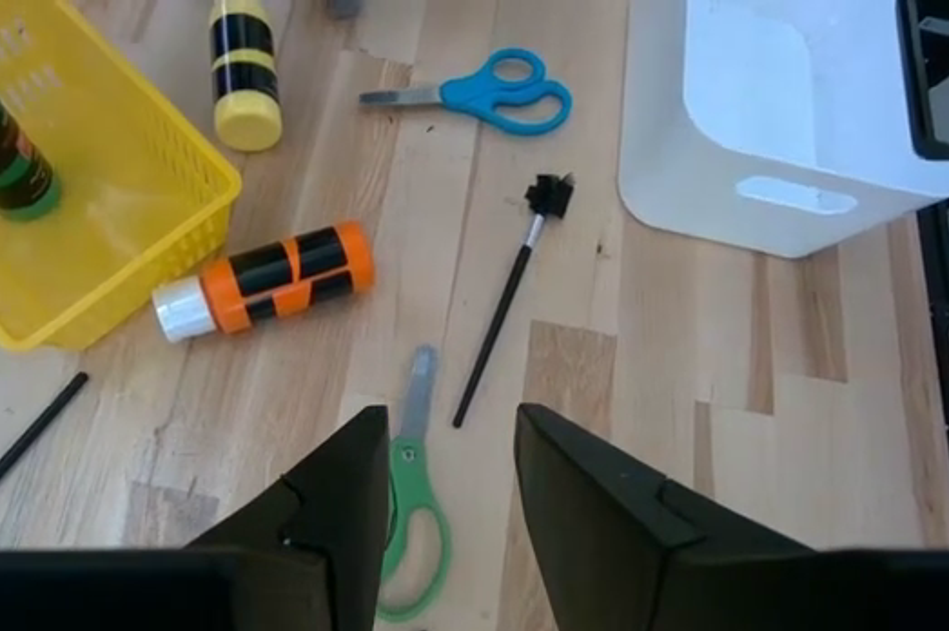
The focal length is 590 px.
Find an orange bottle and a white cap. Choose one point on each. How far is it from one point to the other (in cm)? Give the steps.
Orange bottle: pixel (254, 287), depth ~ 26.1 cm
White cap: pixel (178, 298), depth ~ 25.7 cm
Difference in the image plane ~ 3.3 cm
Depth difference = 26.1 - 25.7 = 0.4 cm
Distance = sqrt(difference in the image plane**2 + depth difference**2) = sqrt(3.3**2 + 0.4**2) = 3.3 cm
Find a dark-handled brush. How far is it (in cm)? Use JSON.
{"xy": [545, 196], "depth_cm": 32.4}
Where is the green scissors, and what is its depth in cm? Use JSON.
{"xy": [412, 497], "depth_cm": 26.8}
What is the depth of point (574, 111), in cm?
35.1
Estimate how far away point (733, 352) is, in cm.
31.2
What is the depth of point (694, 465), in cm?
29.0
